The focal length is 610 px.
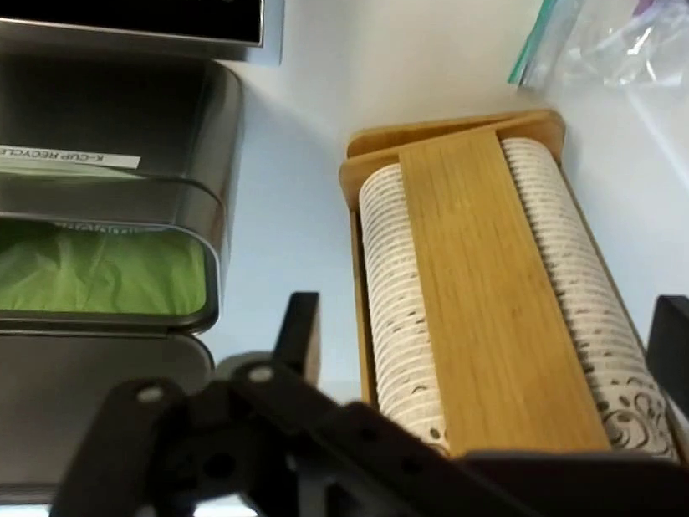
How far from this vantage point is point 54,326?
46.2cm

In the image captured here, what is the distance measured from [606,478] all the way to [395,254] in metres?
0.435

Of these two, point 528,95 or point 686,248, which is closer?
point 528,95

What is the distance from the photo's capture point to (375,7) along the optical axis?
0.511m

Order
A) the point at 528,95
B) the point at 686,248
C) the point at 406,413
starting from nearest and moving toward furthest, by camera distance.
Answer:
the point at 406,413, the point at 528,95, the point at 686,248

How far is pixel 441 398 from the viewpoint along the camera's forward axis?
41.4cm

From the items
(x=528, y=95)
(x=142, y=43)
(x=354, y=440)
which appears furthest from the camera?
(x=528, y=95)

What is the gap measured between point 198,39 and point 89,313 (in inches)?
9.40

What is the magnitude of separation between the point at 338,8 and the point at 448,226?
204mm

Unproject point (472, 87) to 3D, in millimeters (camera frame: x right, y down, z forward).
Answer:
(120, -161, 570)

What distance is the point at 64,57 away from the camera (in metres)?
0.512

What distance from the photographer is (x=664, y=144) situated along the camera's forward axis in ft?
2.045

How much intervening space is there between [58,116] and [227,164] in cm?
12.4

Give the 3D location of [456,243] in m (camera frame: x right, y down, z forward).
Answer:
(0.091, -0.012, 0.497)

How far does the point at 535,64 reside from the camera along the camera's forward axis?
1.810 ft

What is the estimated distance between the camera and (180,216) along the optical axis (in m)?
0.400

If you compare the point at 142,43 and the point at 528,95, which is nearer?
the point at 142,43

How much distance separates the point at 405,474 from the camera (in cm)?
8.3

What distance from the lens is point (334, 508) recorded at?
10.1 centimetres

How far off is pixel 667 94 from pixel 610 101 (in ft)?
0.176

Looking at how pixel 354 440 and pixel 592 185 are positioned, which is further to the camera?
pixel 592 185

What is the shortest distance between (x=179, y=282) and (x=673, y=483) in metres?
0.453

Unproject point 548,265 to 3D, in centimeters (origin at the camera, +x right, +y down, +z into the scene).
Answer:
(15.6, 0.5, 46.6)
